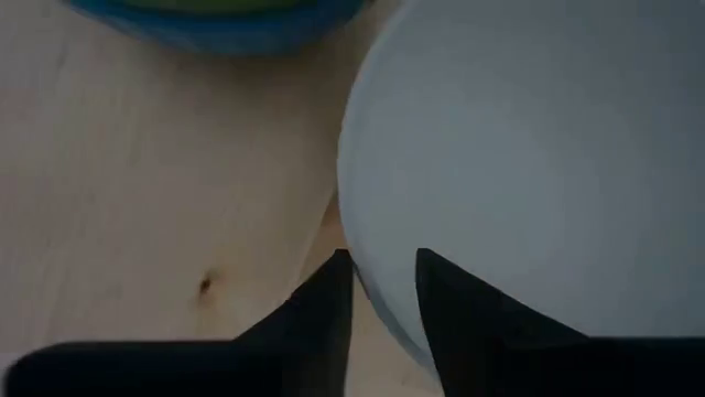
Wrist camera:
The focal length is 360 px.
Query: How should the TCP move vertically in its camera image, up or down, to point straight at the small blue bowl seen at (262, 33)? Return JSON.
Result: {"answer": "up"}
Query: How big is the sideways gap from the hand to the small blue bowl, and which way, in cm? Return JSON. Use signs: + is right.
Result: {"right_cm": -3.9}
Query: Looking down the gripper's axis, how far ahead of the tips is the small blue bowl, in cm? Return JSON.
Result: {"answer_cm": 2.5}
